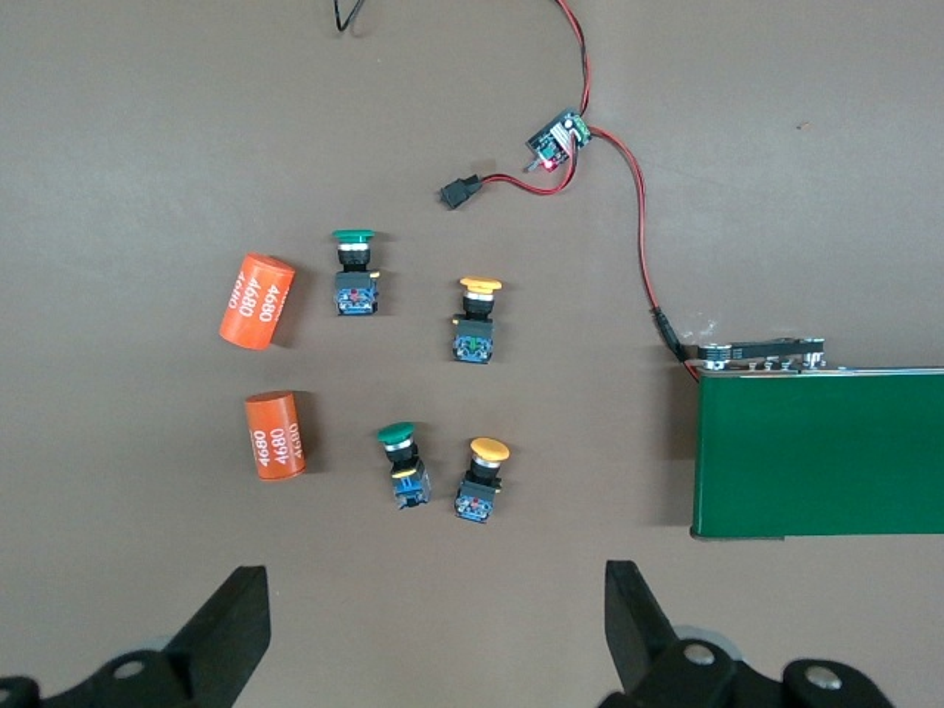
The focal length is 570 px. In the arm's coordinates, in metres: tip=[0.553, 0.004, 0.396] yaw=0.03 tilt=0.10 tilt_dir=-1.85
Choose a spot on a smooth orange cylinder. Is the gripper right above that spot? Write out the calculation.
Smooth orange cylinder: at (263, 280)
Where the gripper would land: (478, 352)
Gap right in the image: about -0.192 m
Gap up in the image: about 0.072 m
Image right, in the arm's axes = (cos(yaw), sin(yaw)) = (cos(0.03), sin(0.03)) = (1.000, 0.030)
Image up, in the arm's axes = (-sin(yaw), cos(yaw)) = (-0.030, 1.000)
Move = gap right * image right + gap up * image up = -0.192 * (1.000, 0.030) + 0.072 * (-0.030, 1.000) = (-0.194, 0.066) m
Target = tip + move = (0.553, 0.004) + (-0.194, 0.066) = (0.359, 0.070) m
Distance to move = sqrt((-0.194)^2 + 0.066^2) = 0.205 m
Lined up (within 0.02 m)? 0.205 >= 0.02, so no
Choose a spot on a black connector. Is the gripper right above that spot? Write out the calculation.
Black connector: at (457, 192)
Where the gripper would land: (478, 352)
Gap right in the image: about -0.016 m
Gap up in the image: about 0.148 m
Image right, in the arm's axes = (cos(yaw), sin(yaw)) = (cos(0.03), sin(0.03)) = (1.000, 0.030)
Image up, in the arm's axes = (-sin(yaw), cos(yaw)) = (-0.030, 1.000)
Move = gap right * image right + gap up * image up = -0.016 * (1.000, 0.030) + 0.148 * (-0.030, 1.000) = (-0.020, 0.148) m
Target = tip + move = (0.553, 0.004) + (-0.020, 0.148) = (0.533, 0.152) m
Distance to move = sqrt((-0.020)^2 + 0.148^2) = 0.149 m
Lined up (within 0.02 m)? 0.149 >= 0.02, so no
